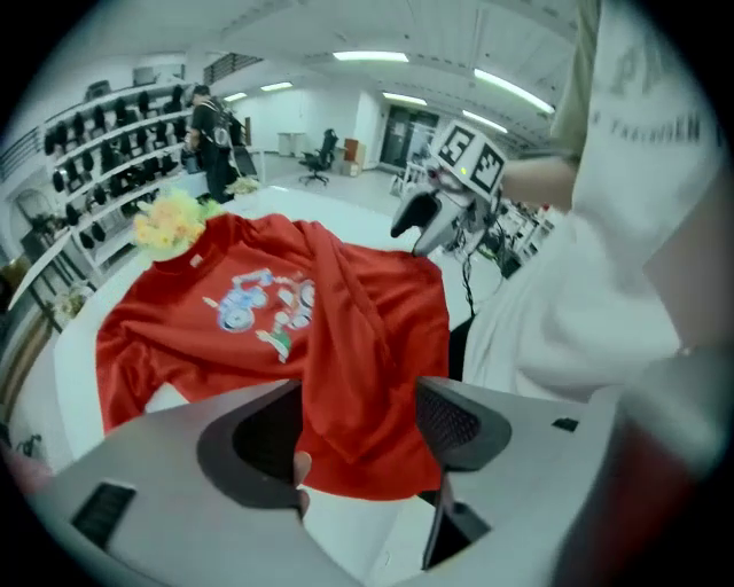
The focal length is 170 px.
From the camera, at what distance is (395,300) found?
22.8 centimetres

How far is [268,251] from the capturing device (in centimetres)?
27.1

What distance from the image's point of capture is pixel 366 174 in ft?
15.142

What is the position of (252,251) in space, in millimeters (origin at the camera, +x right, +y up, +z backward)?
(-189, 71, -260)

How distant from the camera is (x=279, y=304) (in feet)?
0.699

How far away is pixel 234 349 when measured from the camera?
0.147 metres

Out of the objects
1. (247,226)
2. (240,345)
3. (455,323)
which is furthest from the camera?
(455,323)

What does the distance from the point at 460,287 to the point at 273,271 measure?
203.7 cm

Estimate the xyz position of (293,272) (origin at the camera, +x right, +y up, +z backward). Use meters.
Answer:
(-0.108, 0.032, -0.250)

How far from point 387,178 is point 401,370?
234.08 inches

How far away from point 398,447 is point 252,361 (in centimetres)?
16.7

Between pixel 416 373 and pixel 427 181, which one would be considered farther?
pixel 427 181

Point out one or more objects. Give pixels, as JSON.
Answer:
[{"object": "red hem", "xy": [356, 390]}]

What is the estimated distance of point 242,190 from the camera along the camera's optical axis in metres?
0.340

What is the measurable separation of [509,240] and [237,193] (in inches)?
136.06

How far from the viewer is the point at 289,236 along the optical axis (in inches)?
10.95

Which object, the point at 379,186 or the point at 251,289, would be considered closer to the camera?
the point at 251,289

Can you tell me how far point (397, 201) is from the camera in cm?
342.1
